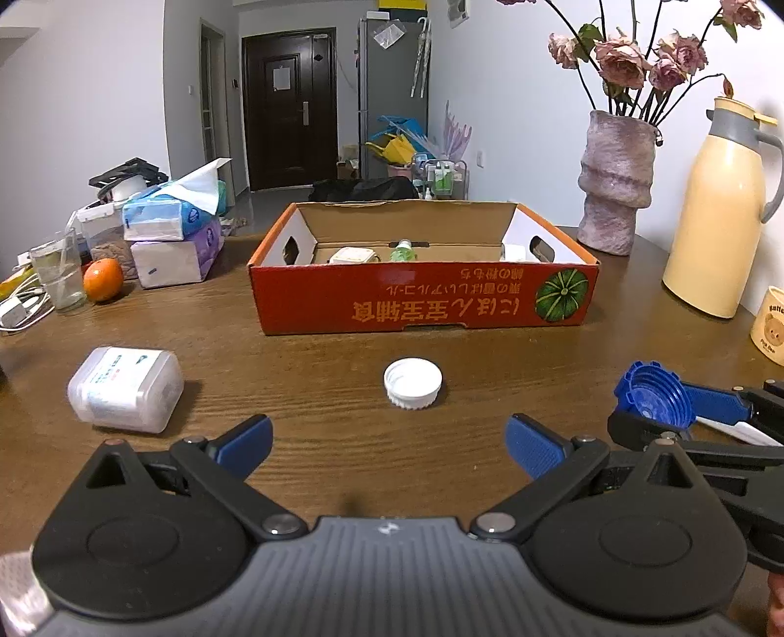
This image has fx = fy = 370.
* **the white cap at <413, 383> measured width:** 1.6 inches
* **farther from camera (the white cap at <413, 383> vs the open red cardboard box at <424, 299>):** the open red cardboard box
